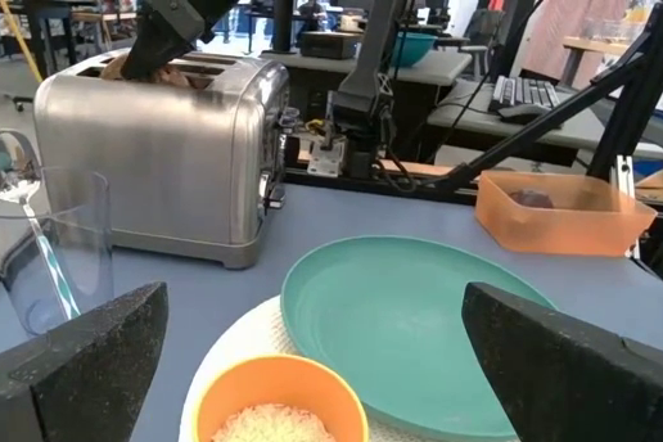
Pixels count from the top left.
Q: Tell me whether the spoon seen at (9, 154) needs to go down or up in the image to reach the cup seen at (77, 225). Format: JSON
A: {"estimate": "down"}
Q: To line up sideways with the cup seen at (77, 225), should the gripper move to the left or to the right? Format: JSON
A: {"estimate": "left"}
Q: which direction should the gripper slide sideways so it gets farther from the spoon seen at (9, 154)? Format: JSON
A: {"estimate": "right"}
